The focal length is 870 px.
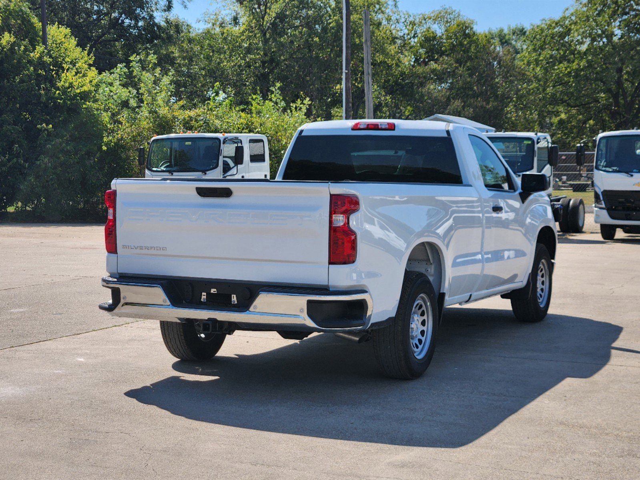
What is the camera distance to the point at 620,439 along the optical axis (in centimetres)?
527

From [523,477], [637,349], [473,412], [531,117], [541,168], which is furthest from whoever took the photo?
[531,117]

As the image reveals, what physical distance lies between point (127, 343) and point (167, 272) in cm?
226

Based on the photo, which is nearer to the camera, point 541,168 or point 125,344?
point 125,344

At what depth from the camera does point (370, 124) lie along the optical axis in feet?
26.4

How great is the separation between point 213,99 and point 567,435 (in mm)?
26780

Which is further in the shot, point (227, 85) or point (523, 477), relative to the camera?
point (227, 85)

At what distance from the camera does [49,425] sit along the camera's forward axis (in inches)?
219

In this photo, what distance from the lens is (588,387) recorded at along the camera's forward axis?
21.7 feet

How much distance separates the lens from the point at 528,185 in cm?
896

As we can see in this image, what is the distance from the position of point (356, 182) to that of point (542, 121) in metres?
58.8

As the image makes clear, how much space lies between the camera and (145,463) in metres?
4.80

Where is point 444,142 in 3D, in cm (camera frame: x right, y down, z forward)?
(114, -89, 797)

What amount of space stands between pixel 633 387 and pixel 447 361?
161 centimetres

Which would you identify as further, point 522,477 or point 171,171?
point 171,171

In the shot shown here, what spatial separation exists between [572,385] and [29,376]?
169 inches

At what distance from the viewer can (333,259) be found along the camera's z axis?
5.94 m

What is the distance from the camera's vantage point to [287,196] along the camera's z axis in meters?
6.02

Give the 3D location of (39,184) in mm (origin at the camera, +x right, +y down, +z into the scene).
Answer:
(-9336, -1842, 28844)

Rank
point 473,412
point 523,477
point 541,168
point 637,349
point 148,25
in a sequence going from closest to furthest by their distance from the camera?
point 523,477 → point 473,412 → point 637,349 → point 541,168 → point 148,25

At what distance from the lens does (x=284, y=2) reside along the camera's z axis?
2175 inches

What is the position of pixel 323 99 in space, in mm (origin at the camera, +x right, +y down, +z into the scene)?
(218, -9544, 59062)

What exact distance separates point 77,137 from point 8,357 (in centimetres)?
2354
